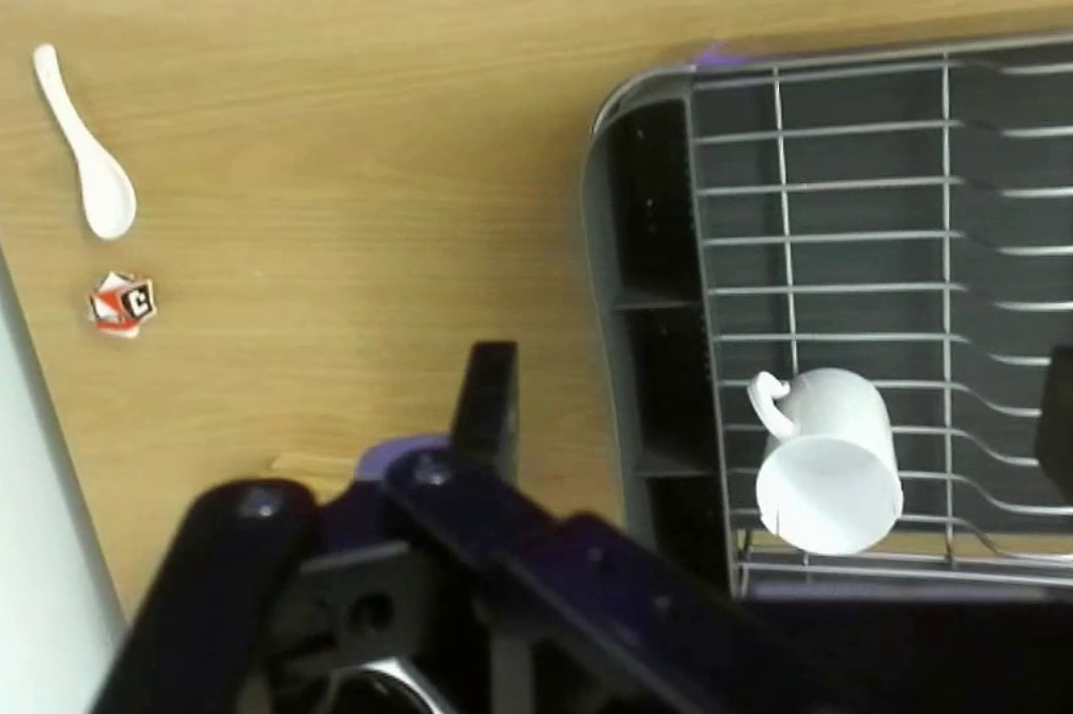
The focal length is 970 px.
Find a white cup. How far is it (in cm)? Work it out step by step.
Pixel: (832, 495)
Edges: (819, 369), (834, 553)
Apparent size = √((834 - 819)² + (553 - 369)²) = 185 px
True size ≈ 10.0 cm
Distance from the camera = focal length · true size / apparent size = 970 · 10.0 / 185 = 52.4 cm
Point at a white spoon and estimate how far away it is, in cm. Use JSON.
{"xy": [106, 186], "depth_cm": 67.6}
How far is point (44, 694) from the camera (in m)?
0.803
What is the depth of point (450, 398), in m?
0.690
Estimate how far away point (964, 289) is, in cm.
52.9
